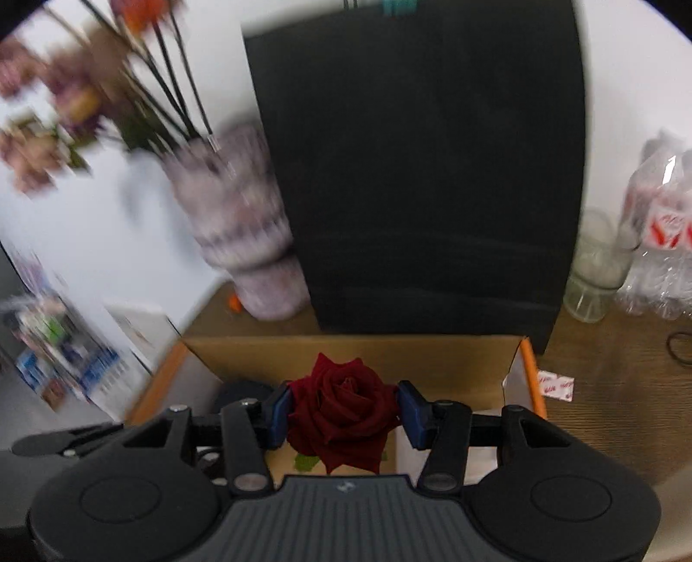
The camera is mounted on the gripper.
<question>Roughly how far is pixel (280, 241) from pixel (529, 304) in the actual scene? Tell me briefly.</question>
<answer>Straight line: 255 mm.</answer>
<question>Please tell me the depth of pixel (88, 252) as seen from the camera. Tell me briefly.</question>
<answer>719 mm, roughly.</answer>
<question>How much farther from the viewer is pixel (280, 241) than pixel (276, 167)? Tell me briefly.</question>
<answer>Depth difference is 90 mm.</answer>
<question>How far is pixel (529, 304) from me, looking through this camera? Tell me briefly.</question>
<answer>It's 250 mm away.</answer>
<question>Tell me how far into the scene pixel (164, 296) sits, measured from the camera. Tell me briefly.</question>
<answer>The camera is 715 mm from pixel (164, 296).</answer>
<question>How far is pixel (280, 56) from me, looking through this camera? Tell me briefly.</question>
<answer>Roughly 168 mm.</answer>
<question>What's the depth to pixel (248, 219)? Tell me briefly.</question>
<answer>I'd say 307 mm.</answer>
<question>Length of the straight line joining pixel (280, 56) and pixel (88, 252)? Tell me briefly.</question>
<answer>Estimated: 916 mm.</answer>
